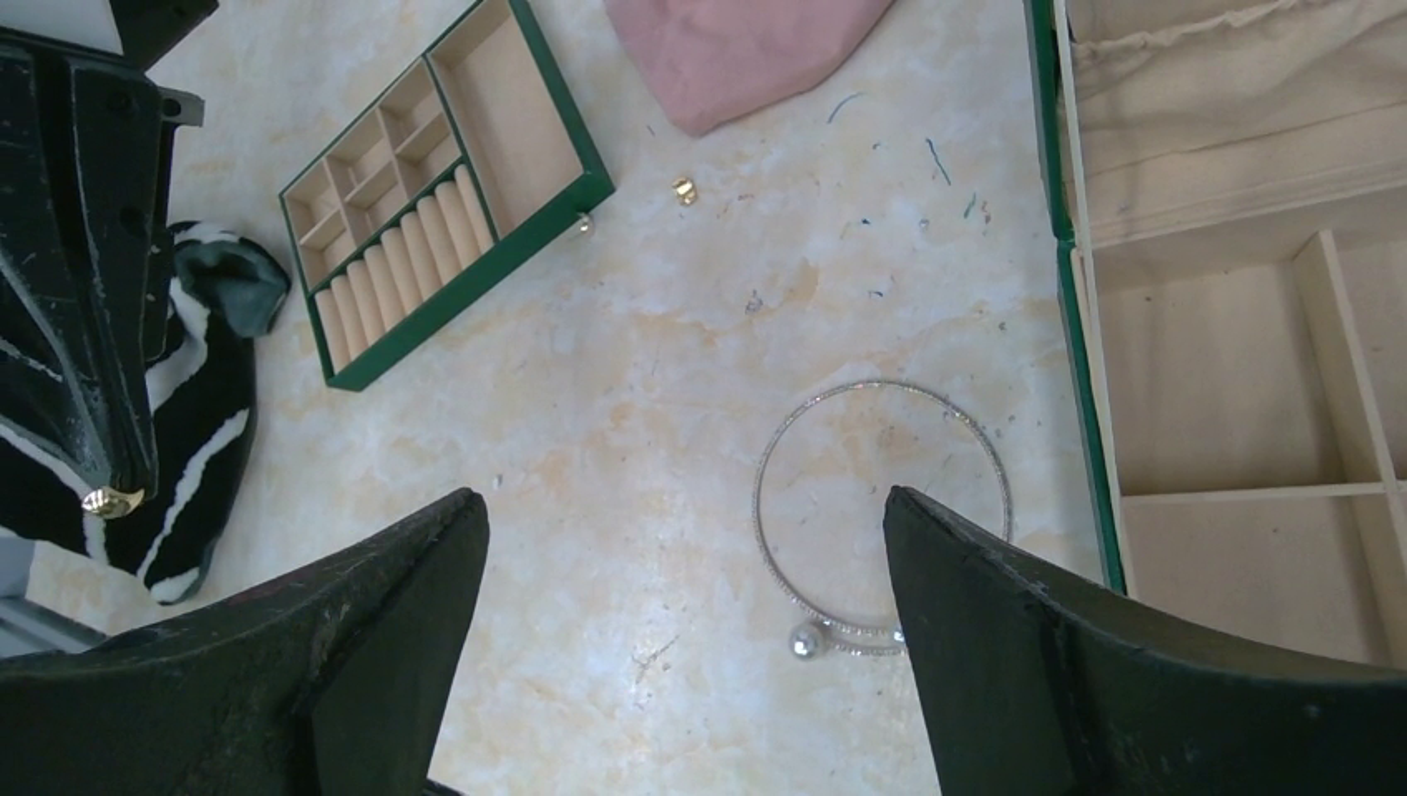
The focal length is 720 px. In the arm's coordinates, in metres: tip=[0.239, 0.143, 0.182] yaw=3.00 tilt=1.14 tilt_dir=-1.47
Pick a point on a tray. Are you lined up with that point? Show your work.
Tray: pixel (442, 183)
Going straight down, the gripper lands at: (879, 531)
Gap right in the image ≈ -0.236 m
Gap up in the image ≈ 0.201 m
Image right, in the arm's axes = (cos(yaw), sin(yaw)) = (cos(3.00), sin(3.00)) = (-0.990, 0.141)
Image up, in the arm's axes = (-sin(yaw), cos(yaw)) = (-0.141, -0.990)
Move = gap right * image right + gap up * image up = -0.236 * (-0.990, 0.141) + 0.201 * (-0.141, -0.990) = (0.205, -0.232) m
Target = tip + move = (0.239, 0.143) + (0.205, -0.232) = (0.444, -0.089) m
Length of the move = sqrt(0.205^2 + (-0.232)^2) = 0.310 m
Lined up (within 0.02 m)? 0.310 >= 0.02, so no
